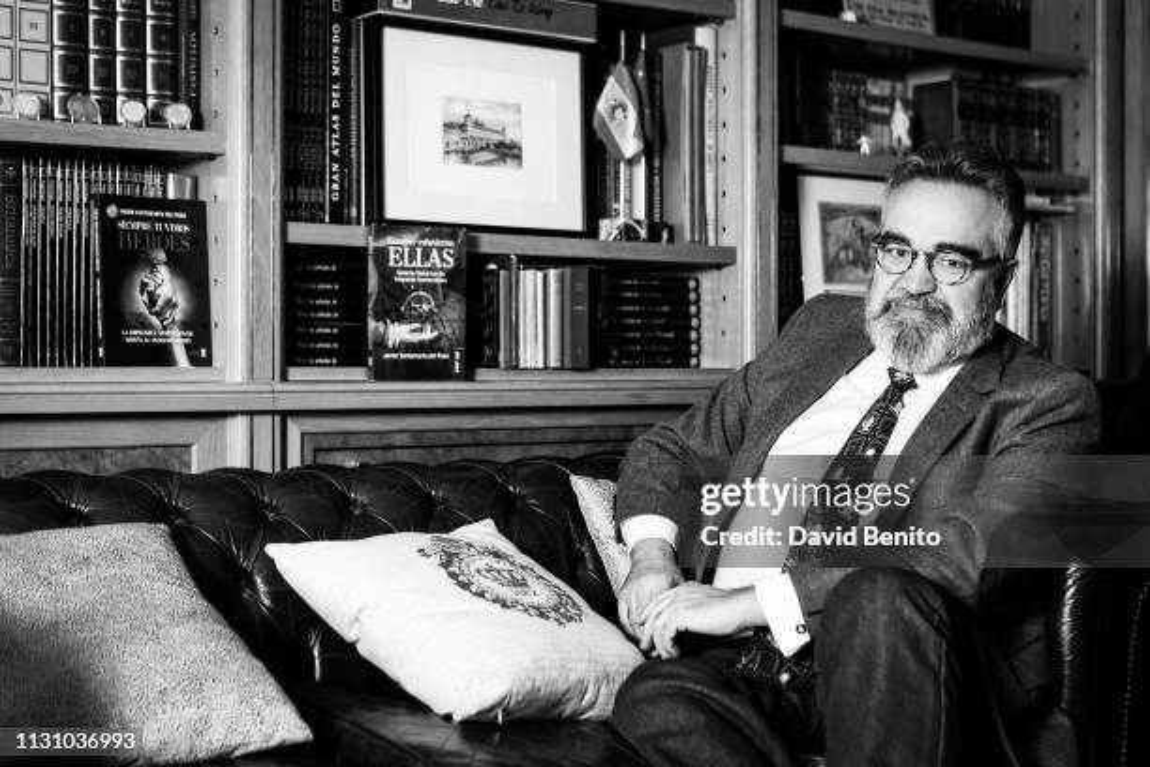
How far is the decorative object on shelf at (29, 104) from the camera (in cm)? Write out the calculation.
Edge pixels: (11, 106), (47, 106)
Real size ≈ 5.9 cm
Size in pixels = 47 - 11 = 36 px
Focal length ≈ 1520 px
Depth = focal length × real size / size in pixels = 1520 × 5.9 / 36 = 249.1 cm
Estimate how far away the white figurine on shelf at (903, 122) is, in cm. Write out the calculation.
Edge pixels: (897, 97), (902, 154)
Real size ≈ 13.5 cm
Size in pixels = √((902 - 897)² + (154 - 97)²) = 57 px
Depth = focal length × real size / size in pixels = 1520 × 13.5 / 57 = 360.0 cm
